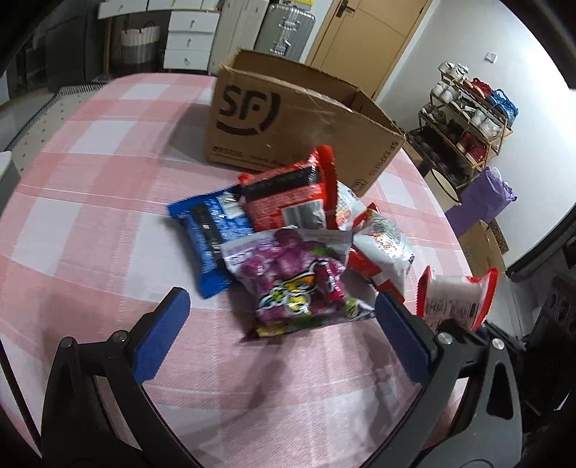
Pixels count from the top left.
How far back from the lens is the red packet at pixel (x=288, y=194)? Use a full sentence. In camera coordinates, the red packet at pixel (x=288, y=194) has a depth of 18.4 centimetres.
Depth to the white-and-red bag at pixel (x=382, y=245), please. Use a full sentence. Looking through the camera, the white-and-red bag at pixel (x=382, y=245) is about 19.6 centimetres away.
What is the depth value of point (x=455, y=169)? Use a full sentence. From where the picture was taken, point (x=455, y=169) is about 147.6 centimetres away.
Of the purple candy bag at pixel (x=292, y=284) and the pink checked tablecloth at pixel (x=108, y=202), which sits deeper in the scene? Use a full sentence. Between the purple candy bag at pixel (x=292, y=284) and the pink checked tablecloth at pixel (x=108, y=202), the object deeper in the scene is the pink checked tablecloth.
which of the open cardboard box at pixel (x=288, y=119) and the blue packet at pixel (x=212, y=234) does the camera see from farther away
Use a full sentence. Between the open cardboard box at pixel (x=288, y=119) and the blue packet at pixel (x=212, y=234), the one lying at greater depth is the open cardboard box.
How far away does point (x=283, y=184) sit from the point where this was shot? Use a full sentence. Along the camera's viewing axis, point (x=283, y=184) is 18.5 centimetres out.
depth of point (x=343, y=144)
Use a full sentence. The scene depth at point (x=343, y=144) is 25.2 centimetres.
Camera-wise, point (x=91, y=261) or point (x=196, y=189), which is closer? Use a full sentence. In the comparison between point (x=91, y=261) and point (x=196, y=189), the closer to the camera is point (x=91, y=261).
